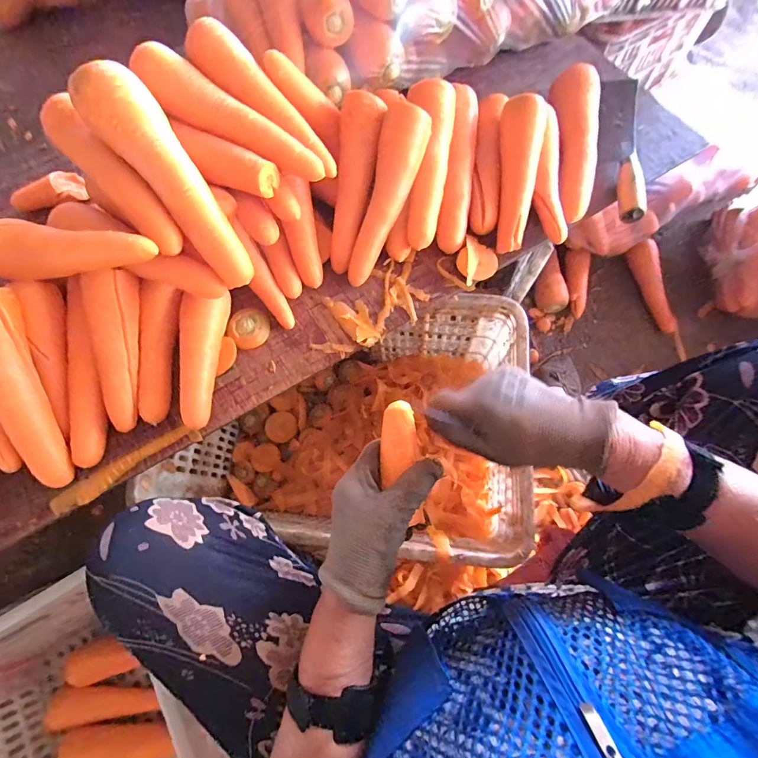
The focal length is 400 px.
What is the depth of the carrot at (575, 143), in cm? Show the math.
Opposite edges: (577, 63), (569, 224)
Actual span ≈ 22.3 cm
Span in the image = √((577 - 569)² + (224 - 63)²) = 161 px
Distance from the camera = focal length · actual span / span in the image = 400 · 22.3 / 161 = 55.4 cm
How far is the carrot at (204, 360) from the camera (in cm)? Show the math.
Opposite edges: (202, 298), (202, 429)
Actual span ≈ 15.3 cm
Span in the image = 429 - 298 = 131 px
Distance from the camera = focal length · actual span / span in the image = 400 · 15.3 / 131 = 46.7 cm
